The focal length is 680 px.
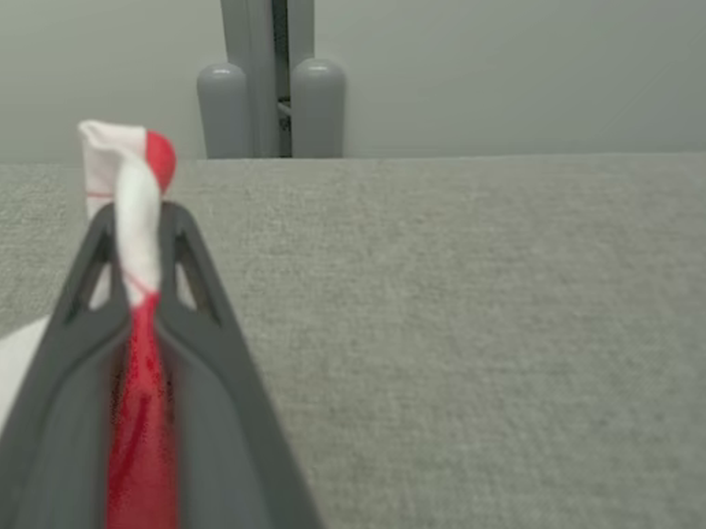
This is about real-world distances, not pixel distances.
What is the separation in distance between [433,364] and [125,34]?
394mm

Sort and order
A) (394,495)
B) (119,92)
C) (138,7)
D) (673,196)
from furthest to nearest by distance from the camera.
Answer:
1. (119,92)
2. (138,7)
3. (673,196)
4. (394,495)

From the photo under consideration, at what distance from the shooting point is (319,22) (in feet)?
1.555

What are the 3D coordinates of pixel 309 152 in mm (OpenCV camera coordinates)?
(-33, -87, 527)

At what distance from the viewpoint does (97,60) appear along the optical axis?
1.562 ft

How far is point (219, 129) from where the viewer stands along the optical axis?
50.6cm

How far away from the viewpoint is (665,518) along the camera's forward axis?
15.1cm

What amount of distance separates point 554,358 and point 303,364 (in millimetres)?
57

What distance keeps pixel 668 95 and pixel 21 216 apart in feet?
1.511

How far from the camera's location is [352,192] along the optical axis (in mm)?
230

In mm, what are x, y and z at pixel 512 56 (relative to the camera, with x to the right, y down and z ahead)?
(107, -145, 498)

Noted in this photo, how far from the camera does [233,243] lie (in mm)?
203

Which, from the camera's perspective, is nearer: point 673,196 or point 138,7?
point 673,196

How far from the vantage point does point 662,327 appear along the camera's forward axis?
18.7cm

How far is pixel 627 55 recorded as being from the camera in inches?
19.72

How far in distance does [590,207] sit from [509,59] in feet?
1.000

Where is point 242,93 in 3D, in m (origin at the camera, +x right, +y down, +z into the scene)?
(-0.079, -0.127, 0.489)

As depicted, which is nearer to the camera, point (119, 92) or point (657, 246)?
point (657, 246)

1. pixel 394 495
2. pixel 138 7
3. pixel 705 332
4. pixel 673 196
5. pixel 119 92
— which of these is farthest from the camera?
pixel 119 92

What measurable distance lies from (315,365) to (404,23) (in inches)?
14.38

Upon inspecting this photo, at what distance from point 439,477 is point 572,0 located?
0.402 meters

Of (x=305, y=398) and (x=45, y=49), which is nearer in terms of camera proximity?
(x=305, y=398)

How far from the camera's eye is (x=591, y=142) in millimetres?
551
